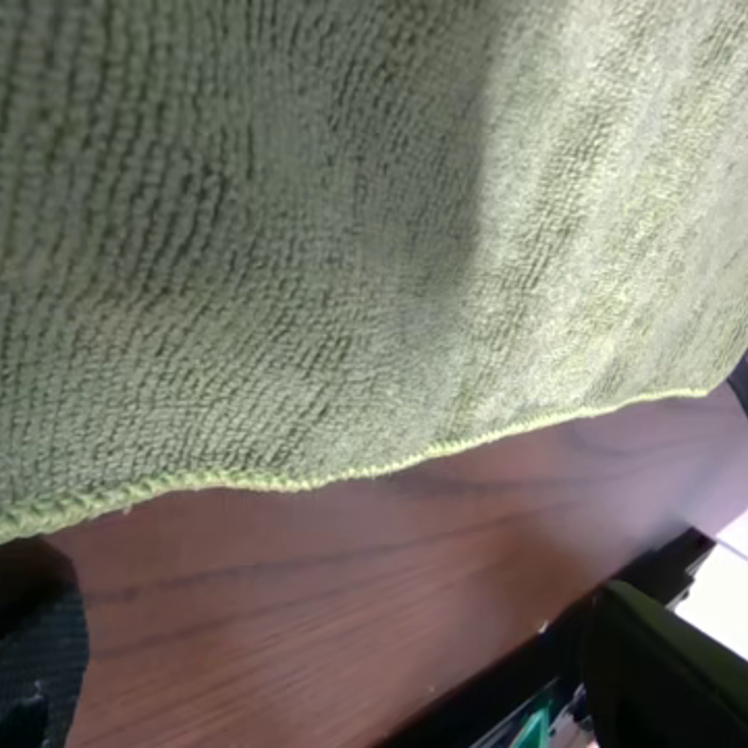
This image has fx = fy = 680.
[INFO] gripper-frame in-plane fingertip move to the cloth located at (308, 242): Left: 0.1 cm, up: 5.0 cm.
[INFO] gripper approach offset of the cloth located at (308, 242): 1.3 cm.
